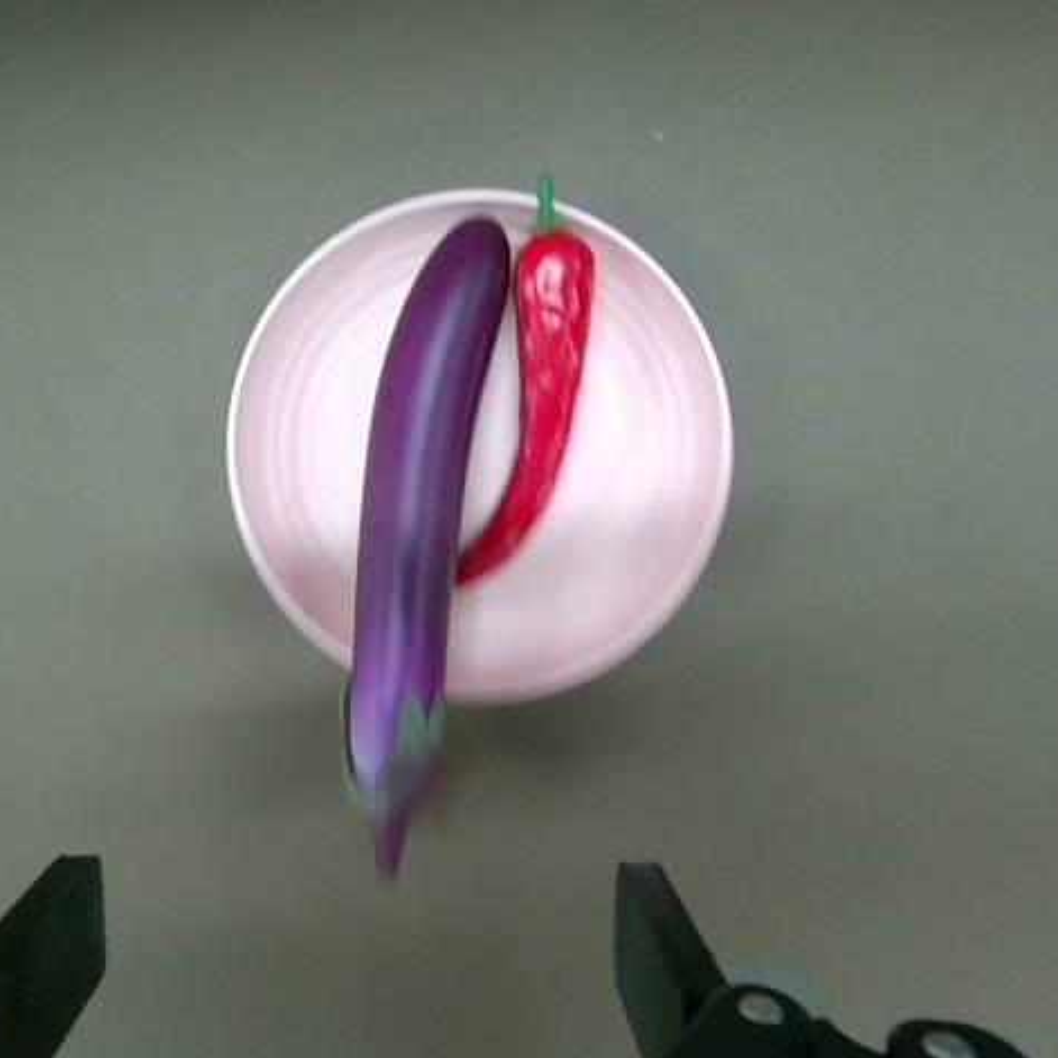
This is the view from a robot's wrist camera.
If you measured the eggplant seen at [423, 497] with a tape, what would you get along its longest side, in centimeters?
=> I make the eggplant seen at [423, 497] about 22.5cm.
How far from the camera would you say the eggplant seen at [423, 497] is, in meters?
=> Looks like 0.317m.
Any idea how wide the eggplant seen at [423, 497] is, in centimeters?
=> Something like 3.6cm.
